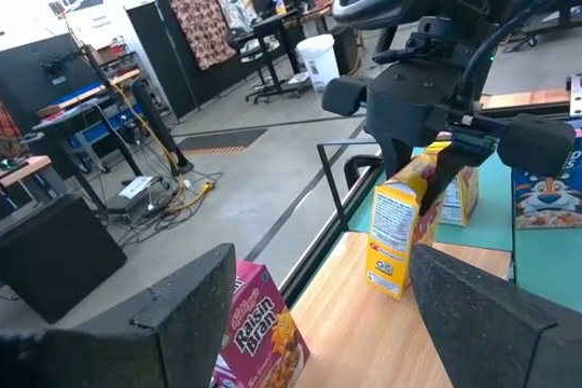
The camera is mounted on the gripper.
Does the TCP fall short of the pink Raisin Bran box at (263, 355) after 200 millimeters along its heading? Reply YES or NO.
NO.
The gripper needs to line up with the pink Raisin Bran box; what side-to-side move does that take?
33 millimeters left.
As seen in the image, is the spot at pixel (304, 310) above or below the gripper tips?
Below.
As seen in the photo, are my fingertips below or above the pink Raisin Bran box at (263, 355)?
Above.
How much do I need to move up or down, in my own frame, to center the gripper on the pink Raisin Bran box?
158 millimeters down.
